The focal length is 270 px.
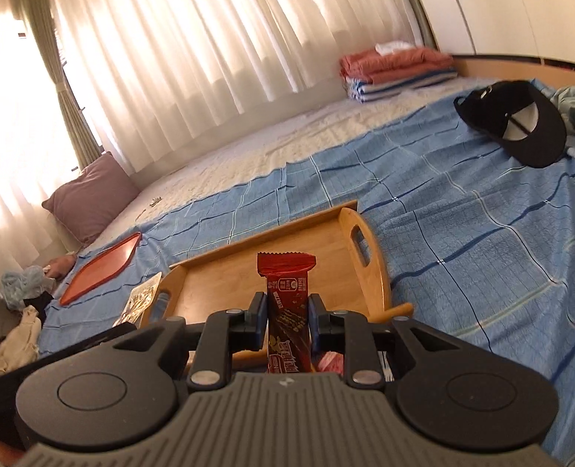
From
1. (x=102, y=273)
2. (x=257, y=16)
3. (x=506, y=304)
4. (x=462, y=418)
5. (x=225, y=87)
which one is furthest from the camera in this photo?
(x=225, y=87)

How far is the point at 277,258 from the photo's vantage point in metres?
0.135

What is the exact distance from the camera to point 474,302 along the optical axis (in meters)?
0.231

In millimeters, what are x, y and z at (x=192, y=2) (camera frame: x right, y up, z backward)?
(-559, 1358, -1131)

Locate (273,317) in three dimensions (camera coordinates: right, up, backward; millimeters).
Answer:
(-7, -39, -125)

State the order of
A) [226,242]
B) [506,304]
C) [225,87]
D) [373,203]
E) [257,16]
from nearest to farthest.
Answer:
[506,304]
[373,203]
[226,242]
[257,16]
[225,87]

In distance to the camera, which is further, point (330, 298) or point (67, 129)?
point (67, 129)

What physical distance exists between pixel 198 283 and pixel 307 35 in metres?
1.533

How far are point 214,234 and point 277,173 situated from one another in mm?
288

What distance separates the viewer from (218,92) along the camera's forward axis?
57.90 inches

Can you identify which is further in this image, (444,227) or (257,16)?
(257,16)

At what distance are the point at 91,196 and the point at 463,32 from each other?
213.5 cm

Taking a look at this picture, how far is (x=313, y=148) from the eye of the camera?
35.05 inches

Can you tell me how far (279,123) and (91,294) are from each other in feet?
4.397

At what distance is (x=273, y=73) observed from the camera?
141.3 centimetres

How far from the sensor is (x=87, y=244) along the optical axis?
119.9 centimetres

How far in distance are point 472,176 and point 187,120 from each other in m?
1.608

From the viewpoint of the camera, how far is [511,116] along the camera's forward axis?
0.464m

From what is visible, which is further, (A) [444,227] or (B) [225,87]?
(B) [225,87]

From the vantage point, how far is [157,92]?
1437 millimetres

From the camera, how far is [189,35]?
1254 mm

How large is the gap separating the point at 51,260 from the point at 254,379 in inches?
61.58

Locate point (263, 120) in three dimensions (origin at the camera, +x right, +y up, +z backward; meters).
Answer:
(-0.148, 0.684, -1.582)
